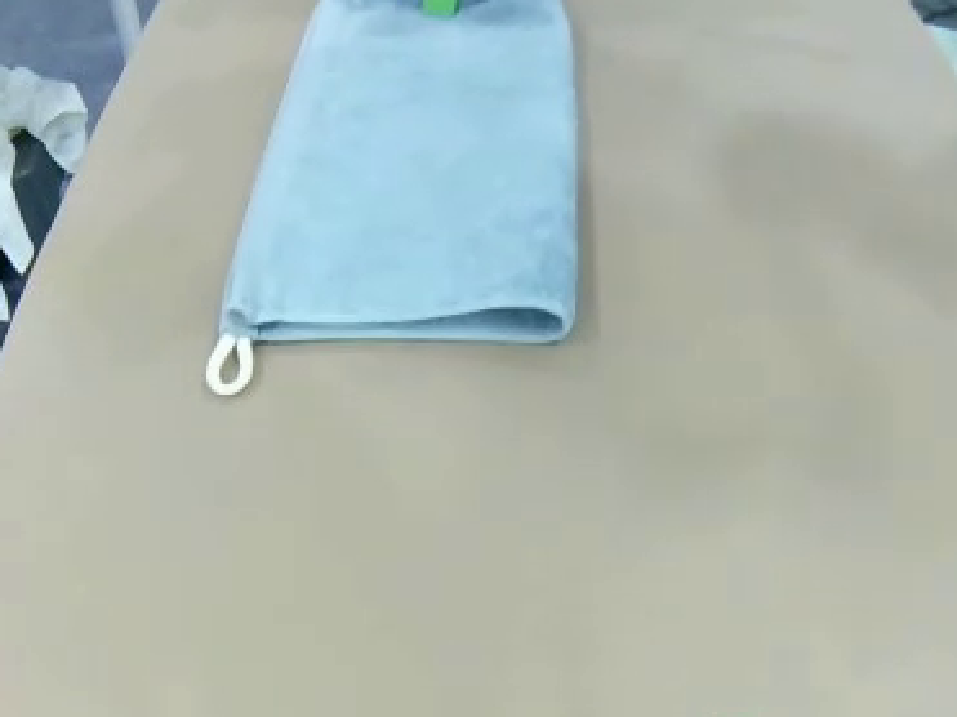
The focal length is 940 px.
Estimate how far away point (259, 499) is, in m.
0.389
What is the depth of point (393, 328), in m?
0.437
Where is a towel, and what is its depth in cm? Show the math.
Location: (414, 202)
Edges: (256, 179), (576, 179)
Apparent size = 576 - 256 = 320 px
Physical size ≈ 17.6 cm
Depth = focal length · physical size / apparent size = 940 · 17.6 / 320 = 51.7 cm
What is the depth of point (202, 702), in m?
0.342
